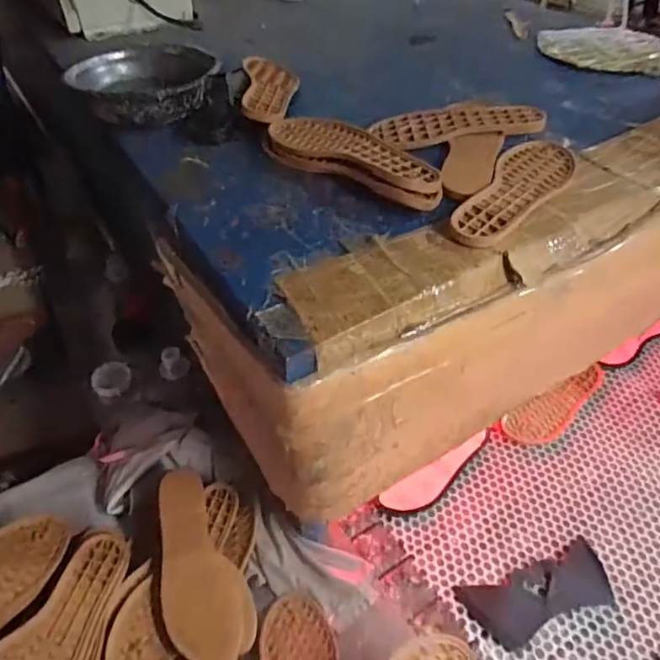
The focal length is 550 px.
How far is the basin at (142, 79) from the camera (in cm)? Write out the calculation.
Edge pixels: (63, 72), (218, 72)
Actual span ≈ 23.6 cm
Span in pixels = 218 - 63 = 155 px
Depth = focal length · actual span / span in pixels = 550 · 23.6 / 155 = 83.7 cm
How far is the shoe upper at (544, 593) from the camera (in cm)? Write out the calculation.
Edge pixels: (469, 616), (601, 562)
Actual span ≈ 19.7 cm
Span in pixels = √((601 - 469)² + (616 - 562)²) = 143 px
Depth = focal length · actual span / span in pixels = 550 · 19.7 / 143 = 75.8 cm
